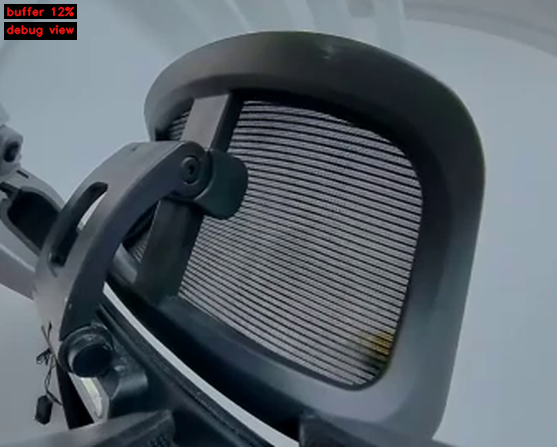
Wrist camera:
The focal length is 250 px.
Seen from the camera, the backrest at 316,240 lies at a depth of 11.9 cm.
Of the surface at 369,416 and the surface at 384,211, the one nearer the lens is the surface at 369,416.
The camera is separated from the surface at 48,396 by 42.4 cm.
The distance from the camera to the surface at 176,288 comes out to 11.9 cm.
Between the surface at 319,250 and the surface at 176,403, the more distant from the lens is the surface at 319,250.
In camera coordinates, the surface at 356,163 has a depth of 12.6 cm.
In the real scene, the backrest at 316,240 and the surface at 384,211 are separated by 3.5 cm, point to point.
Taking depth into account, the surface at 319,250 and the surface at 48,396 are 88.8 cm apart.
